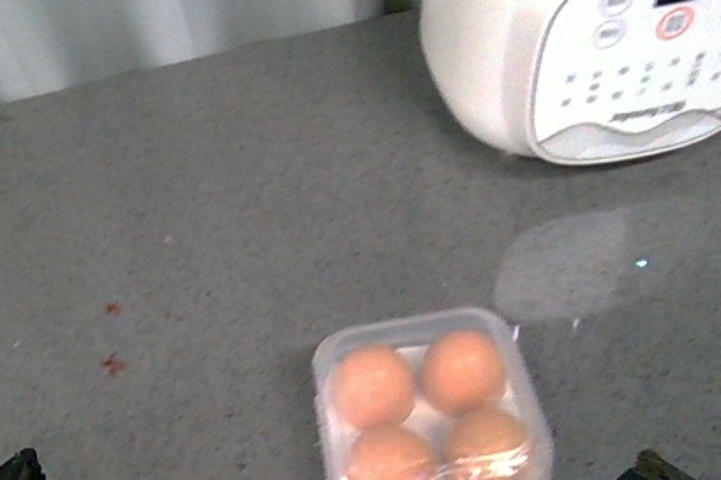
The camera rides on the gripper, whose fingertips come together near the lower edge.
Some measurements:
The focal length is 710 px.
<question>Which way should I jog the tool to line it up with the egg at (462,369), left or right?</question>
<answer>Right.</answer>
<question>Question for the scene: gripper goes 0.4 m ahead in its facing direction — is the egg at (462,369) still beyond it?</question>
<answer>No.</answer>
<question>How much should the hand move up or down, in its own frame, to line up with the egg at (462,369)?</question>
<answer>Down by 0.117 m.</answer>
